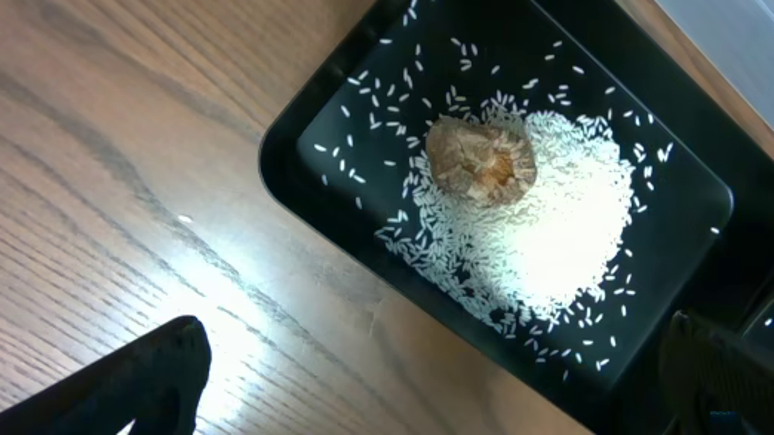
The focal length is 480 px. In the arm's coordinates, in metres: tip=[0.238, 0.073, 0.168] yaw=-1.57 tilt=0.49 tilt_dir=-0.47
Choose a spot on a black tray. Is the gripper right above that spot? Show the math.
Black tray: at (513, 9)
Spot straight below the gripper: (358, 222)
Error right in the image ≈ 0.089 m
Error up in the image ≈ 0.124 m
Image right, in the arm's axes = (cos(yaw), sin(yaw)) = (cos(-1.57), sin(-1.57)) = (0.001, -1.000)
Image up, in the arm's axes = (-sin(yaw), cos(yaw)) = (1.000, 0.001)
Move = error right × image right + error up × image up = 0.089 × (0.001, -1.000) + 0.124 × (1.000, 0.001) = (0.124, -0.089) m
Goal = tip + move = (0.238, 0.073) + (0.124, -0.089) = (0.362, -0.016) m
Length of the move = √(0.124² + (-0.089)²) = 0.153 m
Lined up (within 0.02 m)? 0.153 ≥ 0.02, so no
